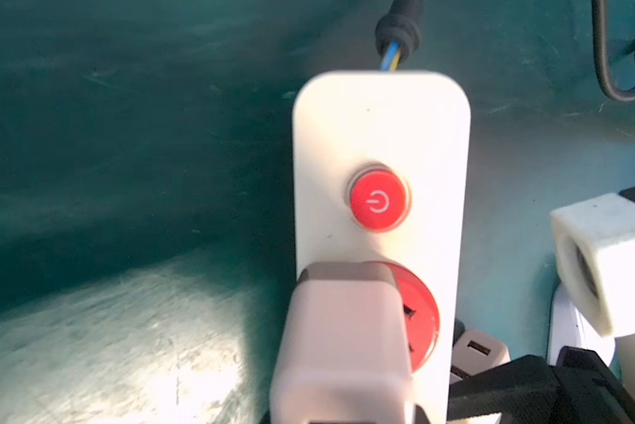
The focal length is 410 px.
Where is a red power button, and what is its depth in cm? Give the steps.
Location: (377, 195)
Edge pixels: (356, 177), (400, 221)
Size in the image = sqrt((400 - 356)**2 + (221 - 177)**2) = 62 px
True size ~ 1.4 cm
Distance = focal length * true size / size in the image = 410 * 1.4 / 62 = 9.3 cm
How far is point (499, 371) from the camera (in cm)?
18.9
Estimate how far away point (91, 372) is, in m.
0.103
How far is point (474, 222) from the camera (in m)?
0.210
